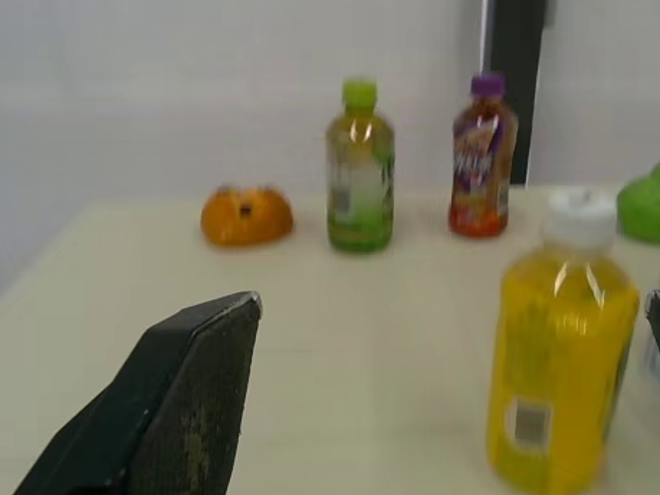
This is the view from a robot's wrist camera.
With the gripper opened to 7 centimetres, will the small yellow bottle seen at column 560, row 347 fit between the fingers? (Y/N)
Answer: Y
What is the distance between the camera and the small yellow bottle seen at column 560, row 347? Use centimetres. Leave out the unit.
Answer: 24
